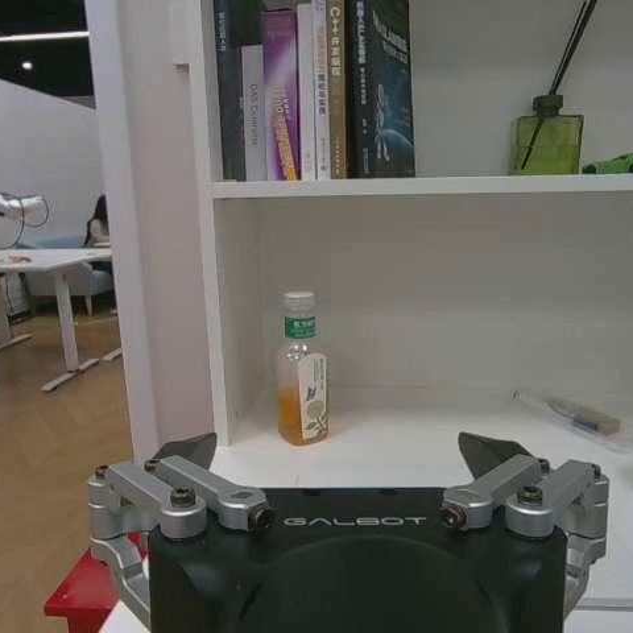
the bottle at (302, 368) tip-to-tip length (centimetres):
20.7
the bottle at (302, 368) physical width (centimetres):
6.5
